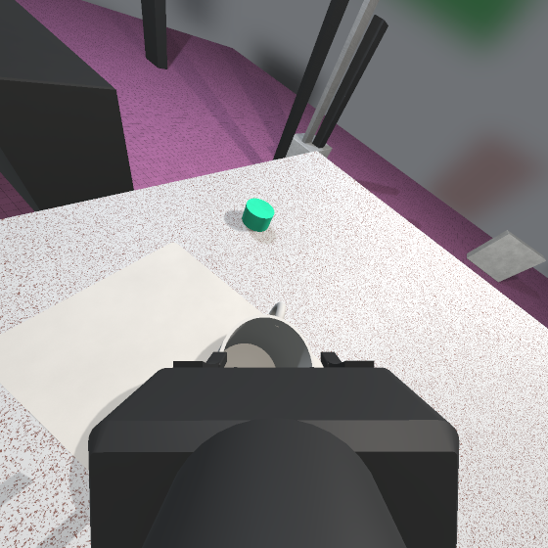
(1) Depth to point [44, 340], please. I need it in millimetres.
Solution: 190 millimetres
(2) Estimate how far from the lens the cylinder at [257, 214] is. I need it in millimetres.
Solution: 359 millimetres
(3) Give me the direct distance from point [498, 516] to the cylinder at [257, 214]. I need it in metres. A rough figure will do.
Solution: 0.52 metres
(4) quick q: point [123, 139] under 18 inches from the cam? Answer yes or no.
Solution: no
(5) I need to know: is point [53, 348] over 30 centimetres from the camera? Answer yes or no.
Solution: no
